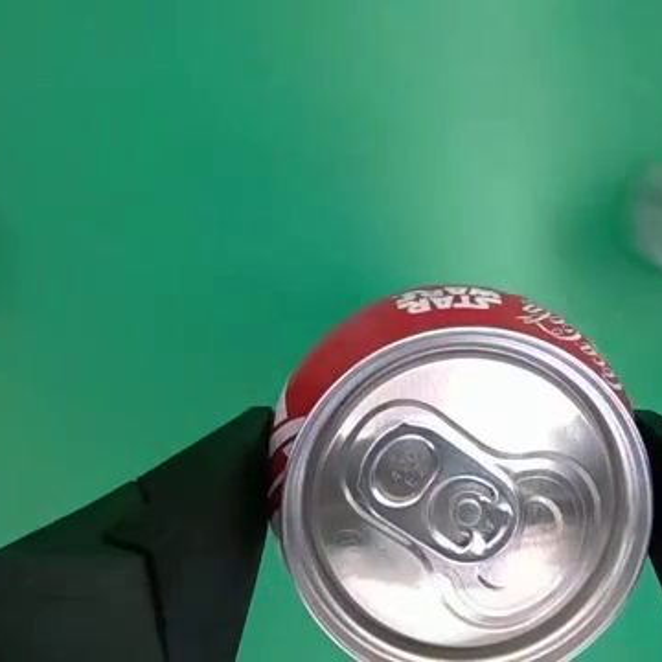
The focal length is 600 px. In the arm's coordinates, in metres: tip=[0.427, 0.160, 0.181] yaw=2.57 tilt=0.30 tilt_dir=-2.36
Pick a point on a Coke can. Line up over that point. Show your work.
Coke can: pixel (460, 488)
Going straight down, the gripper lands at: (451, 435)
Error right in the picture ≈ -0.003 m
Error up in the picture ≈ -0.002 m
Picture right, in the arm's axes = (cos(yaw), sin(yaw)) = (cos(2.57), sin(2.57)) = (-0.841, 0.541)
Picture up, in the arm's axes = (-sin(yaw), cos(yaw)) = (-0.541, -0.841)
Move = error right * picture right + error up * picture up = -0.003 * (-0.841, 0.541) + (-0.002) * (-0.541, -0.841) = (0.004, 0.000) m
Goal = tip + move = (0.427, 0.160) + (0.004, 0.000) = (0.431, 0.160) m
Distance to move = sqrt(0.004^2 + 0.000^2) = 0.004 m
Lined up before moving (within 0.02 m)? 0.004 < 0.02, so yes
